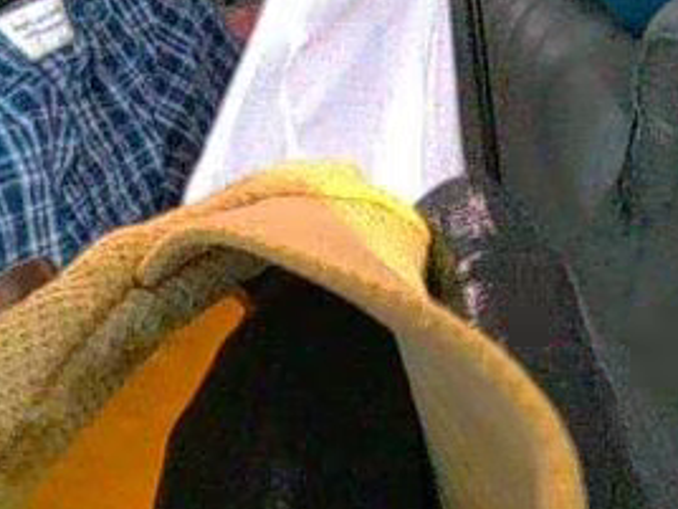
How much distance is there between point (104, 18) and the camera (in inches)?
20.28

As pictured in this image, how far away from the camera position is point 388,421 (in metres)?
0.065

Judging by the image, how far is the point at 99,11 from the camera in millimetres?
515

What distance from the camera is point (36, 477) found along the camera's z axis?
0.210 ft

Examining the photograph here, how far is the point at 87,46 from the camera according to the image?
49.6 cm

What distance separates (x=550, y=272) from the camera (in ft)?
0.251

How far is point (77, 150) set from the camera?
48.3cm
